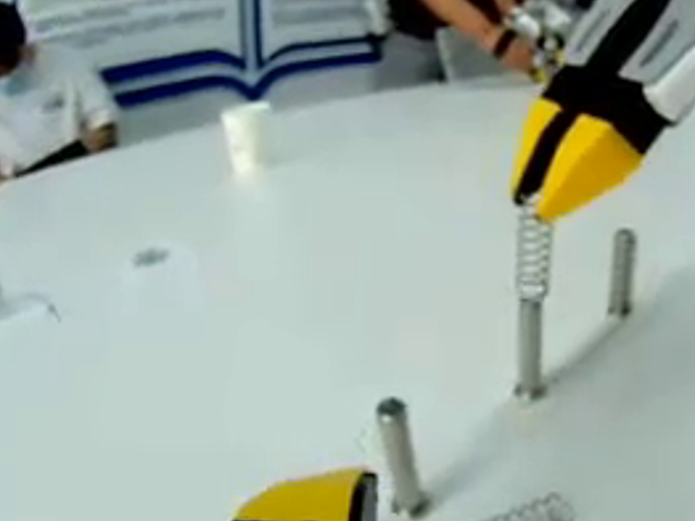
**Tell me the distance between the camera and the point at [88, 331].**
39.8 cm

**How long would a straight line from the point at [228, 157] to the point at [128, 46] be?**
148.0 cm

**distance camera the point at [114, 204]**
67.7 cm

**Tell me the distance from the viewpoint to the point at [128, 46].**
196.6 cm

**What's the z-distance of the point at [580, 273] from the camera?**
39.0 cm

